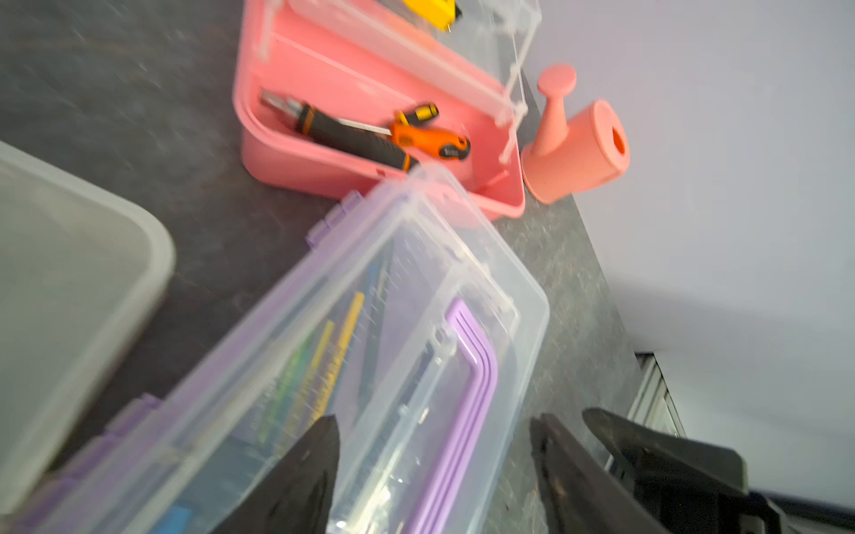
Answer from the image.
Find: distance between gripper tips and the handle located at [441, 143]. (Unit: mm) 295 millimetres
Relative to the TCP, is the pink toolbox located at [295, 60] off to the right? no
Does the robot need to move its hand up or down, as its camera sees things, to point at the pink toolbox? up
gripper pushed 100 millimetres where it points... still short of the pink toolbox? yes
